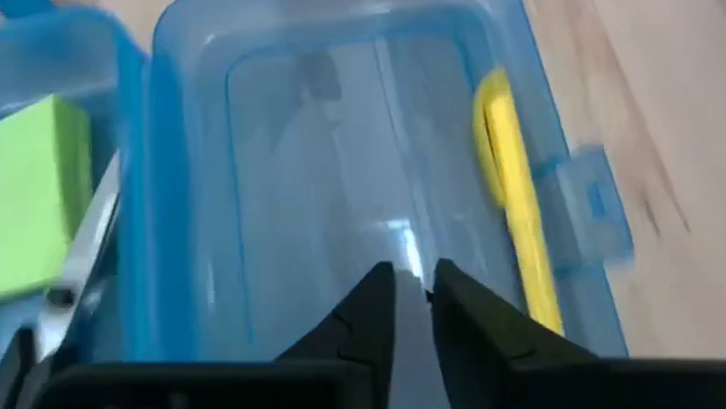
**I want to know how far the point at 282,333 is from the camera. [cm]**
15.0

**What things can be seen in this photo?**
A clear blue plastic case, a yellow object with a clip-like part, a bright green block, a pair of what look like scissors, and black gripper jaws.

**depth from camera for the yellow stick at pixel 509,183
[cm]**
13.1

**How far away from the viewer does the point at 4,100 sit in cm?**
18.2

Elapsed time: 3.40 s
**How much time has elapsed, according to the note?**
The elapsed time is 3.40 s.

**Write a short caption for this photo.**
A dark gripper reaches over an open blue plastic case.

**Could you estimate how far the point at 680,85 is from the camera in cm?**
15.7

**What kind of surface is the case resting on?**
A light wood-look surface

